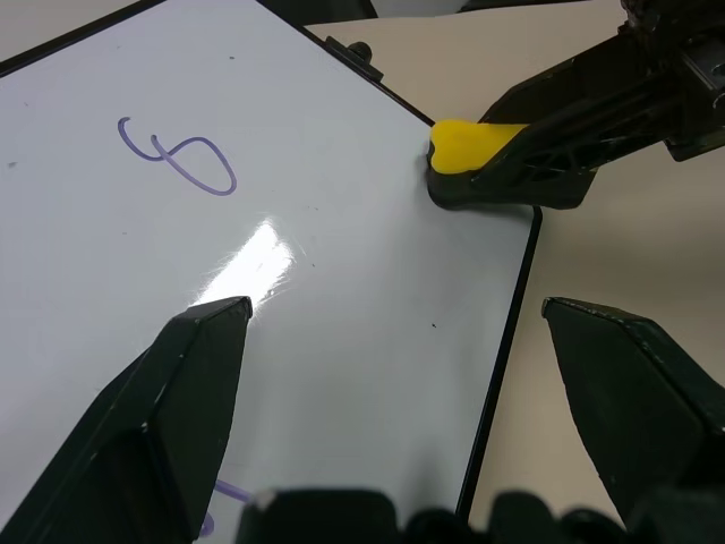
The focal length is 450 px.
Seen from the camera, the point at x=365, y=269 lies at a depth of 6.6 in.
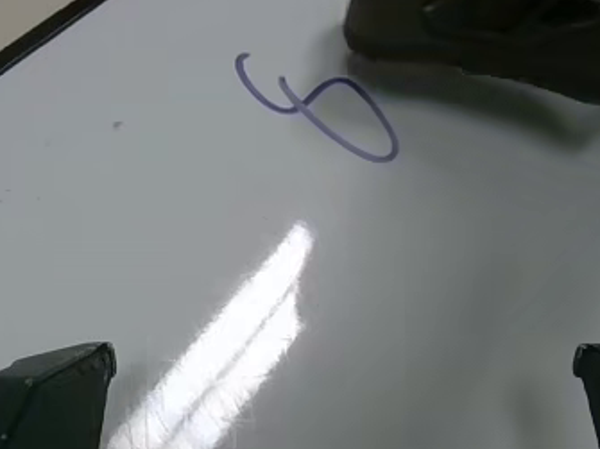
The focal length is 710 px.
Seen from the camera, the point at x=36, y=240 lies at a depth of 5.0 in.
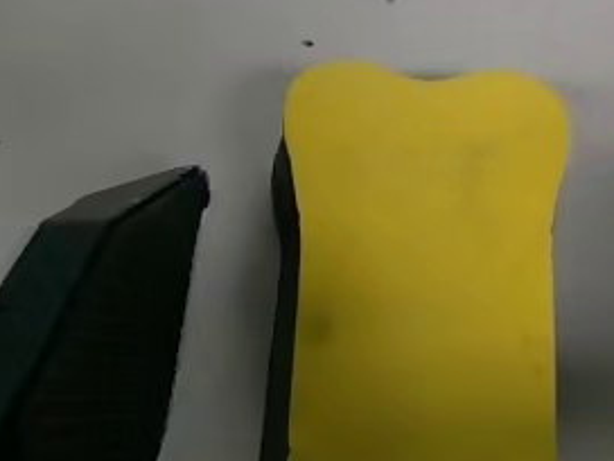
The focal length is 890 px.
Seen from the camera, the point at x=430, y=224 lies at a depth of 4.1 in.
